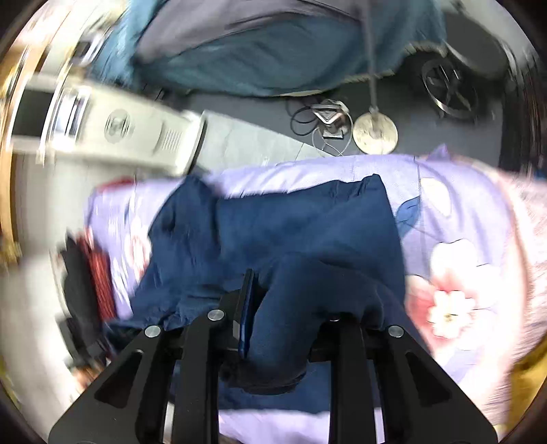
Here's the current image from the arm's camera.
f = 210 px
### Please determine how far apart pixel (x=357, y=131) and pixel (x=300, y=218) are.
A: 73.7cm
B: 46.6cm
A

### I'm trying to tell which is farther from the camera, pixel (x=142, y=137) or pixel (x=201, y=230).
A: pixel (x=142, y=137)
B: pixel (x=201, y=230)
A

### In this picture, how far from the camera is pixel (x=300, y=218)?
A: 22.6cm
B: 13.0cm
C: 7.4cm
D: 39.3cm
A

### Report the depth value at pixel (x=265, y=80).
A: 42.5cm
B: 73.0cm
B

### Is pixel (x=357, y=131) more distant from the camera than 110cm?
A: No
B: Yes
A

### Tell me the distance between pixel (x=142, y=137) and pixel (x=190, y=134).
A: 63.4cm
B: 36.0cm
B

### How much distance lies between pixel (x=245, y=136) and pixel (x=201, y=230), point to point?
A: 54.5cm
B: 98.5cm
B

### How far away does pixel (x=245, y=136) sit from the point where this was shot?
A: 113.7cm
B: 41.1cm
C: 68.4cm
A

